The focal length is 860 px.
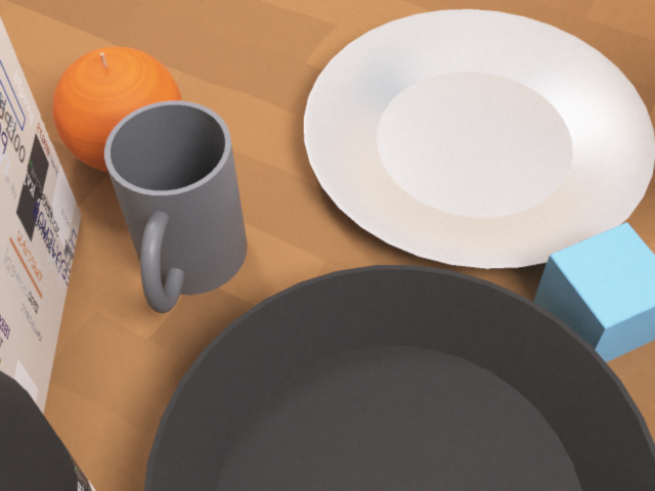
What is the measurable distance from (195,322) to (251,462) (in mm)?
93

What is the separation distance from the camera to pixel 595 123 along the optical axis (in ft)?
1.87

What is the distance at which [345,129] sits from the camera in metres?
0.57

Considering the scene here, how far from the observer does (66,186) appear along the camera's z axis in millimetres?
514

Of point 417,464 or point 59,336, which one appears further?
point 59,336

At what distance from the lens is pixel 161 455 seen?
0.41 meters

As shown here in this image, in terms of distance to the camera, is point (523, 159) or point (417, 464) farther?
point (523, 159)

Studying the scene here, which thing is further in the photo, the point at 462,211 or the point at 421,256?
the point at 462,211

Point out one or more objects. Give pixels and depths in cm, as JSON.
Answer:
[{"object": "block", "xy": [603, 291], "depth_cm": 44.8}, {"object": "plate", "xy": [478, 137], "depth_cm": 57.2}, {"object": "mug", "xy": [182, 215], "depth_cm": 44.8}]

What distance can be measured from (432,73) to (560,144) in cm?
10.4

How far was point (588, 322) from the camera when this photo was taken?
449 millimetres

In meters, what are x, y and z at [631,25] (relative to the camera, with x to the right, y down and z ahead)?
(0.226, -0.163, 0.640)

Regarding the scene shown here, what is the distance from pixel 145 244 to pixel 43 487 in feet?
0.63

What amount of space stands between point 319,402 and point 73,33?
354 millimetres

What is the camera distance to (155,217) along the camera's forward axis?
440mm

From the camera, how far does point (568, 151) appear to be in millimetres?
564

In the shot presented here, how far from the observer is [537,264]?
51.9 cm

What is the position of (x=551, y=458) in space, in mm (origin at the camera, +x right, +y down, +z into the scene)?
(115, 110, 444)
